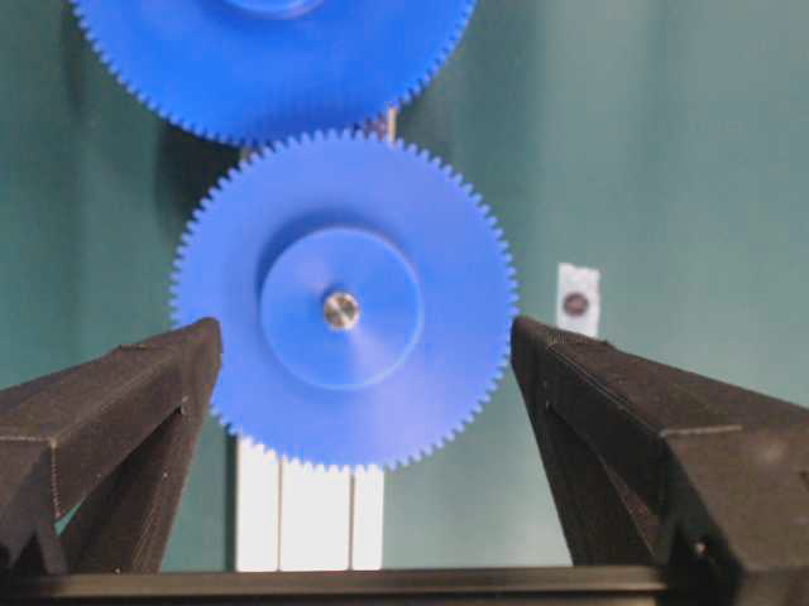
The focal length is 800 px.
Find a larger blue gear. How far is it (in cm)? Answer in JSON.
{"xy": [360, 217], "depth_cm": 27.7}
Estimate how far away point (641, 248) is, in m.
0.34
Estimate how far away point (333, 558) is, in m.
0.35
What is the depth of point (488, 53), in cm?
33.6
